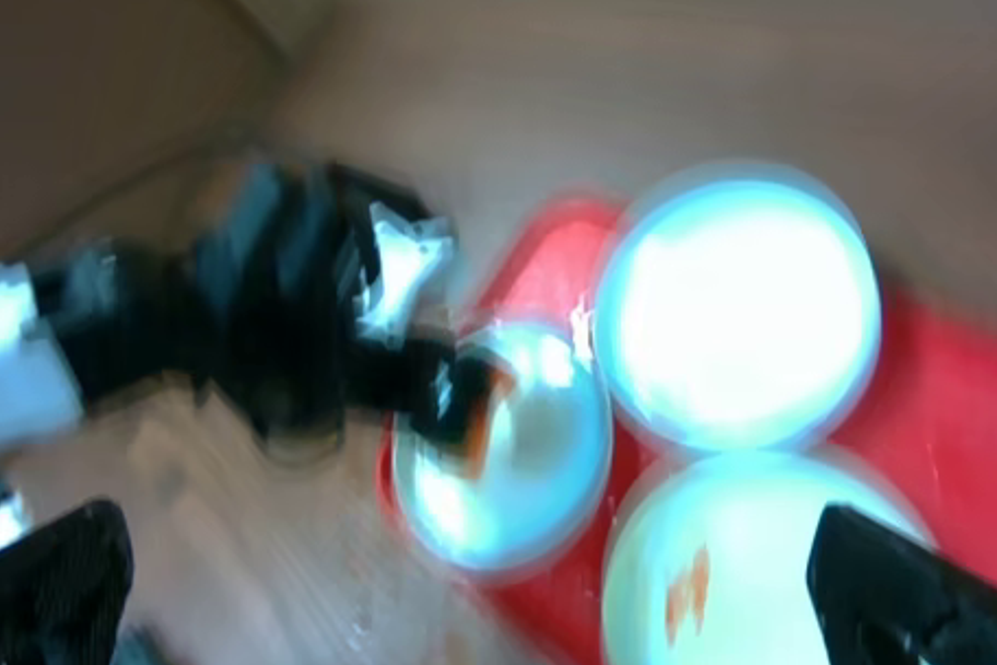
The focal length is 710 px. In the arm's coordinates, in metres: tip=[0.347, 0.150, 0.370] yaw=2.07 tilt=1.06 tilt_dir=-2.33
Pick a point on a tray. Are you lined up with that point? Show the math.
Tray: pixel (984, 423)
Spot straight below the gripper: (814, 661)
Gap right in the picture ≈ 0.113 m
Gap up in the picture ≈ 0.113 m
Picture right, in the arm's axes = (cos(yaw), sin(yaw)) = (cos(2.07), sin(2.07)) = (-0.479, 0.878)
Picture up, in the arm's axes = (-sin(yaw), cos(yaw)) = (-0.878, -0.479)
Move = gap right × picture right + gap up × picture up = 0.113 × (-0.479, 0.878) + 0.113 × (-0.878, -0.479) = (-0.153, 0.045) m
New position = tip + move = (0.347, 0.150) + (-0.153, 0.045) = (0.194, 0.195) m
Length of the move = √((-0.153)² + 0.045²) = 0.159 m
Lined up (within 0.02 m)? 0.159 ≥ 0.02, so no
